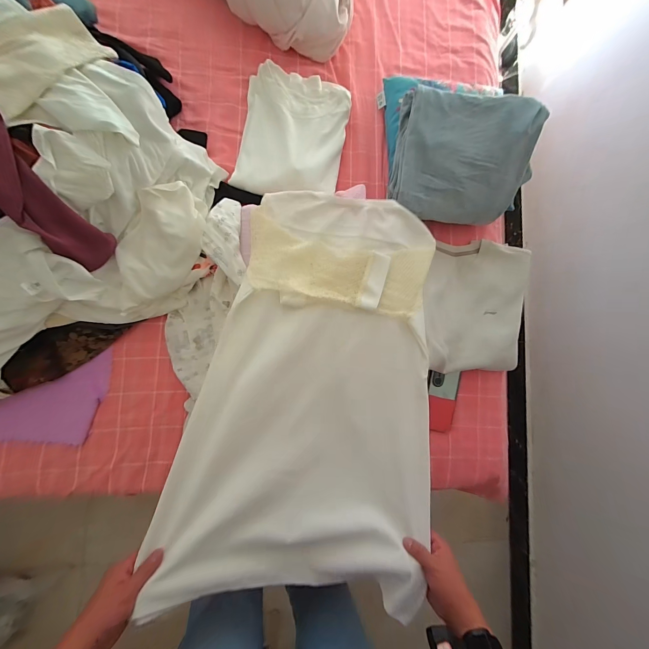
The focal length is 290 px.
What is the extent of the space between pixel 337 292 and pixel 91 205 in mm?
495

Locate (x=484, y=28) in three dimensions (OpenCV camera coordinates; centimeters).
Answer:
(48.7, -89.9, 87.3)

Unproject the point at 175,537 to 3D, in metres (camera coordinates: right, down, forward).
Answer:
(-0.249, 0.356, 0.481)

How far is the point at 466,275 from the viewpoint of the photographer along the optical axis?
0.75m

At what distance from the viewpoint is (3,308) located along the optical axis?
0.53 meters

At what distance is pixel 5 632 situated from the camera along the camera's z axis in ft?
3.36

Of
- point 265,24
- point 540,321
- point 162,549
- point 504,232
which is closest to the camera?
point 162,549

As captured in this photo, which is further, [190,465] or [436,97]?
[436,97]

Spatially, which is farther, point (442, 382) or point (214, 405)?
point (442, 382)

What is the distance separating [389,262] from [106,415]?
723 millimetres

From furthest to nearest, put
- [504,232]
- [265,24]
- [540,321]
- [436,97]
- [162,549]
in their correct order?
[504,232] → [540,321] → [265,24] → [436,97] → [162,549]

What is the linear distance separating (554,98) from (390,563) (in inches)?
73.13

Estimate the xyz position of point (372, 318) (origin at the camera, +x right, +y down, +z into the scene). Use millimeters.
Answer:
(99, -13, 593)

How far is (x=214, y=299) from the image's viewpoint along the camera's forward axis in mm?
611

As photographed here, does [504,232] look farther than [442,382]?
Yes

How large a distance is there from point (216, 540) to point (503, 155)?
0.94 meters

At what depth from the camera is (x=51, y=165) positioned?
48.1 cm

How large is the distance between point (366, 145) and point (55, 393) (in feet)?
3.17

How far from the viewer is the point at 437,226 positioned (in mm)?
769

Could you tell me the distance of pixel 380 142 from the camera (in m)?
0.76

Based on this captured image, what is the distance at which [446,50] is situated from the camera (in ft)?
2.77

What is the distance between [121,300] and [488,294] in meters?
0.85

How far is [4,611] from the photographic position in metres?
1.03
